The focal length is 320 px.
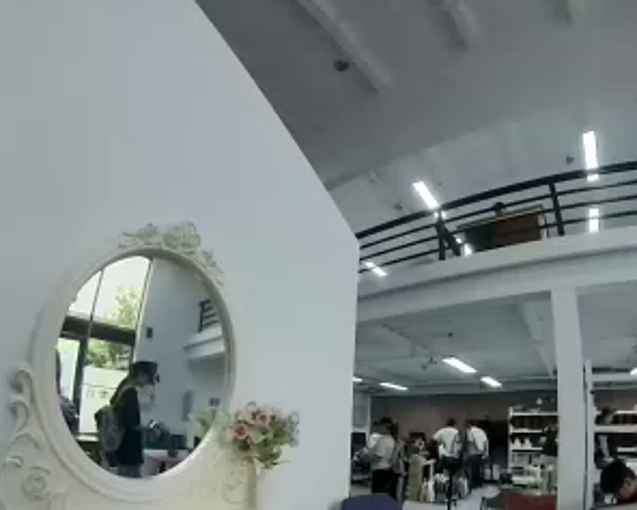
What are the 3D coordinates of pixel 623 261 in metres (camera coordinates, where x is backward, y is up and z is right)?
(-2.074, 0.158, 2.443)

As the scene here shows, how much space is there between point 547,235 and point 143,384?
3560 millimetres

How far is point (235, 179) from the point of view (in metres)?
1.135

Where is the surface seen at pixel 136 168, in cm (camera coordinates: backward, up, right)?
(-86.6, 24.8, -47.4)

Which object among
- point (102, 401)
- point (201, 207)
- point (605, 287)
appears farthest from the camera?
point (605, 287)

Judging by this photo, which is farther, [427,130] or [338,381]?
[427,130]

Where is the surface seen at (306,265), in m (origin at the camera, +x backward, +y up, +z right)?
(-1.299, -0.040, -0.046)

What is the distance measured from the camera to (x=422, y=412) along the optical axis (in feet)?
16.088

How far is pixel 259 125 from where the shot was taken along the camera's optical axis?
4.335 feet

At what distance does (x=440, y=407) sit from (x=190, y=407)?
5.238 meters

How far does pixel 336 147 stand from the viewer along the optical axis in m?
5.293

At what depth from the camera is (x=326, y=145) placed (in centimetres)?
529.8

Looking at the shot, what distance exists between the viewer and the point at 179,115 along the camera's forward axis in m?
1.027

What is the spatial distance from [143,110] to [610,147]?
19.334 feet

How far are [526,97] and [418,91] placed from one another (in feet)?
4.620

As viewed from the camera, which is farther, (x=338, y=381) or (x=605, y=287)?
(x=605, y=287)

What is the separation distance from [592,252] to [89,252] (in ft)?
10.437

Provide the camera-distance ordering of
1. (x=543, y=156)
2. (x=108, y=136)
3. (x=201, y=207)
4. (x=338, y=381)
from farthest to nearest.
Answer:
(x=543, y=156) → (x=338, y=381) → (x=201, y=207) → (x=108, y=136)

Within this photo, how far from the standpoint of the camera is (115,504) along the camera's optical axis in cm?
52.7

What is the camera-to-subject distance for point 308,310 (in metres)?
1.235

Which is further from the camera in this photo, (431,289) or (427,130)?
(427,130)

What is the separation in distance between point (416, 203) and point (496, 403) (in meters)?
3.917

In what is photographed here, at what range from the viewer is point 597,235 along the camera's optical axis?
2268 mm
